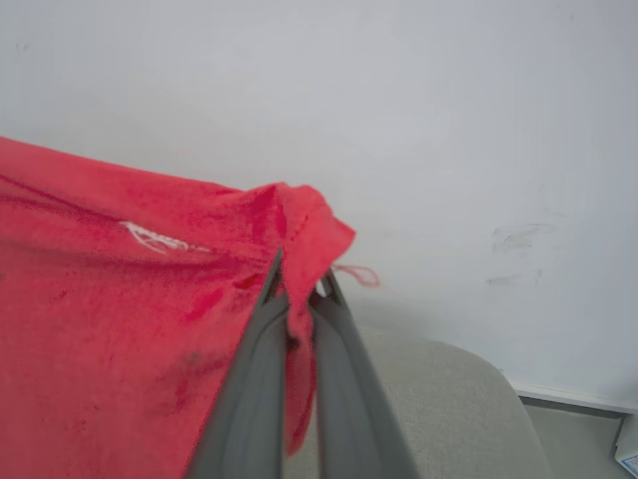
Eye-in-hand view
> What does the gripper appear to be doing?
Picking up or handling red fabric
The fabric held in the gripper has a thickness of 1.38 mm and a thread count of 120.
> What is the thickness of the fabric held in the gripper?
The fabric is 1.38 mm thick.
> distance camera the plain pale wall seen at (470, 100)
about 398 mm
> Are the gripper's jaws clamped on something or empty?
Clamped on something
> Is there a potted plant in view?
No
